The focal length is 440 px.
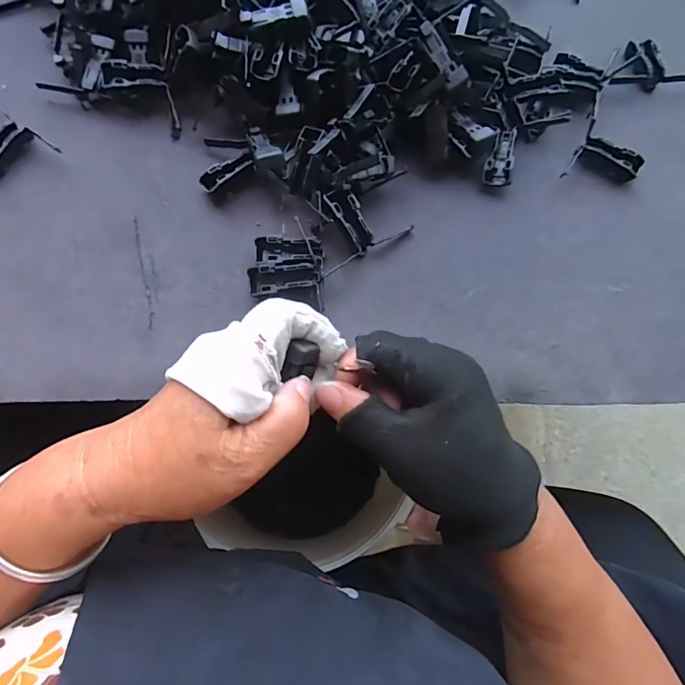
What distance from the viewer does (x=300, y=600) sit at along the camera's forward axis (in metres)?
0.222

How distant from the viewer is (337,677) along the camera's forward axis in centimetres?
19.1

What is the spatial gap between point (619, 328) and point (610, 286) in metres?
0.033

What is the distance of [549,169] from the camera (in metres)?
0.362

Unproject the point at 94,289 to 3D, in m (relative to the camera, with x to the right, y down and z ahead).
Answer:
(-0.174, -0.038, 0.301)

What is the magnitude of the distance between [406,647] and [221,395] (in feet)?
0.478

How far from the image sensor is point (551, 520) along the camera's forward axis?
230mm

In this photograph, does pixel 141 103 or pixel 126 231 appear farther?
pixel 141 103

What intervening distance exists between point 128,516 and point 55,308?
0.582ft

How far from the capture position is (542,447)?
81.7cm

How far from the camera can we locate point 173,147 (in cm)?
34.3

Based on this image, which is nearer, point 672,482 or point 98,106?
point 98,106

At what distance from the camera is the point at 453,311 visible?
0.317 meters

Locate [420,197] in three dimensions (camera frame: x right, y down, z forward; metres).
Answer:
(0.060, -0.113, 0.344)

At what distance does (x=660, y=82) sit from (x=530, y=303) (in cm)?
25.0

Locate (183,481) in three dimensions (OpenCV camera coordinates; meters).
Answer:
(-0.067, 0.058, 0.184)

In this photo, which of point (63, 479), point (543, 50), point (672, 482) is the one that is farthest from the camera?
point (672, 482)

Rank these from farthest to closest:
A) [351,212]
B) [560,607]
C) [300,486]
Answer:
1. [300,486]
2. [351,212]
3. [560,607]

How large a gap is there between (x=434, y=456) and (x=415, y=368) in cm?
4.2

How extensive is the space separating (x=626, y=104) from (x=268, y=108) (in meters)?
0.315

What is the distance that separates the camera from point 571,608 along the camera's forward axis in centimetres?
22.9

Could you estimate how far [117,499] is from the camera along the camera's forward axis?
185 millimetres

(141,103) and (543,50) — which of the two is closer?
(141,103)
